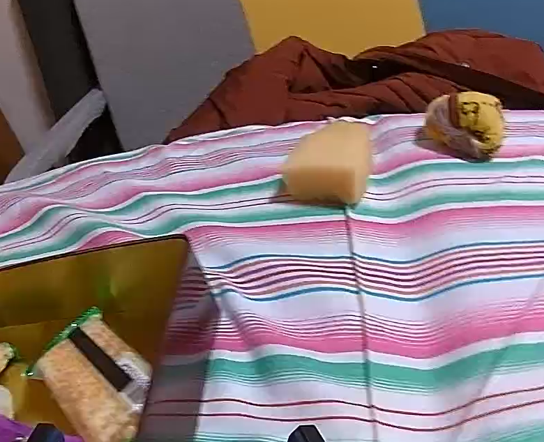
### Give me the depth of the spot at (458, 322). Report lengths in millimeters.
203mm

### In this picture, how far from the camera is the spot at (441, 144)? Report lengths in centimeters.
35.1cm

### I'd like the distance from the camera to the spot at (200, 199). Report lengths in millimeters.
346mm

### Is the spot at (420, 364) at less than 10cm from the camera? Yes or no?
No

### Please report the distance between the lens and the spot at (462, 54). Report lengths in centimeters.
51.4cm

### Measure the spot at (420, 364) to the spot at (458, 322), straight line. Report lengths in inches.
1.3in

